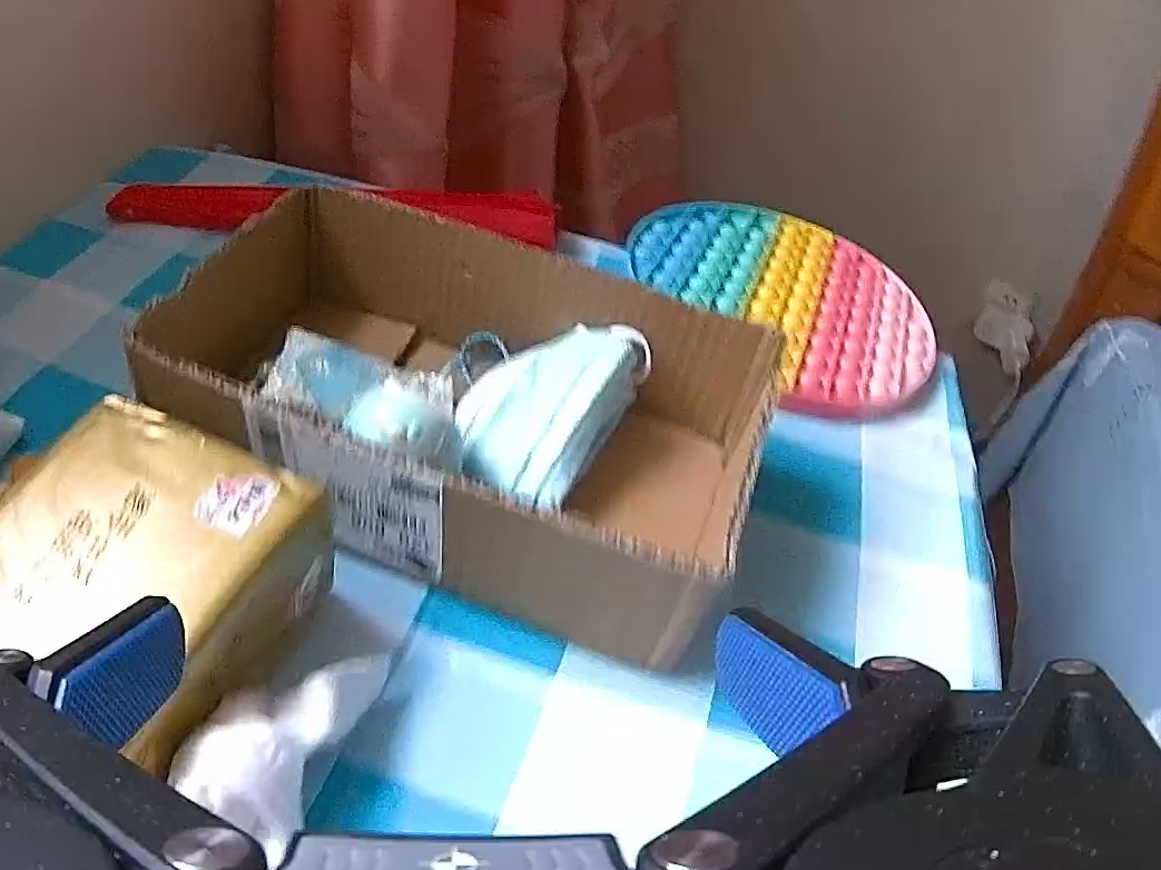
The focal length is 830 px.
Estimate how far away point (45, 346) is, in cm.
39.1
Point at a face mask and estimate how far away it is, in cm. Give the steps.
Location: (534, 421)
Opposite edges: (498, 365), (605, 440)
Size in the image = √((605 - 498)² + (440 - 365)²) = 131 px
True size ≈ 5.5 cm
Distance = focal length × true size / size in the image = 830 × 5.5 / 131 = 34.8 cm
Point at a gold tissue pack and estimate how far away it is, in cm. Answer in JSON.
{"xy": [138, 506], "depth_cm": 24.2}
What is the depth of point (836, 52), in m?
0.943
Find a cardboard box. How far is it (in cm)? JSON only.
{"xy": [621, 571], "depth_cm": 25.2}
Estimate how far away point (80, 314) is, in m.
0.411
